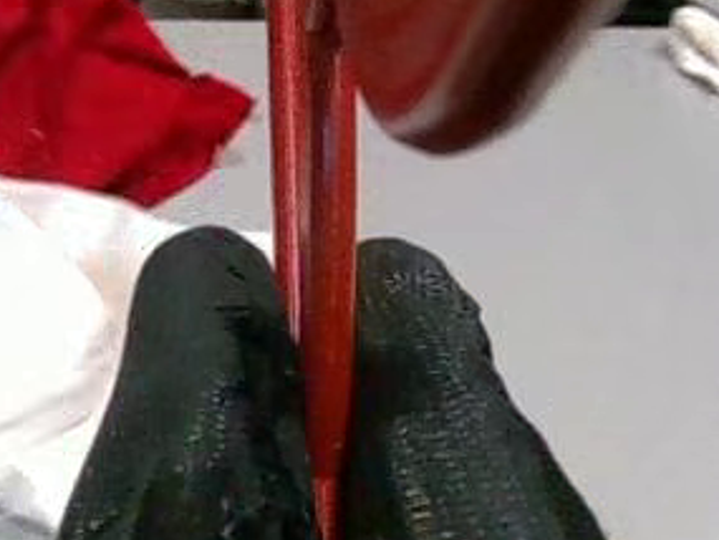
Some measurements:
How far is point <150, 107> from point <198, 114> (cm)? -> It comes to 2.9 cm.
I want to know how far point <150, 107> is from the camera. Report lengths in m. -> 0.518 m or so.
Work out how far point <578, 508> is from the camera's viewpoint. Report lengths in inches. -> Around 2.7 in.
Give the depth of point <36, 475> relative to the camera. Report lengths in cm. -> It's 28.9 cm away.
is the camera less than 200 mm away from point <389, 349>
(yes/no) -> yes
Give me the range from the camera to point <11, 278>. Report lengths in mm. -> Close to 328 mm.
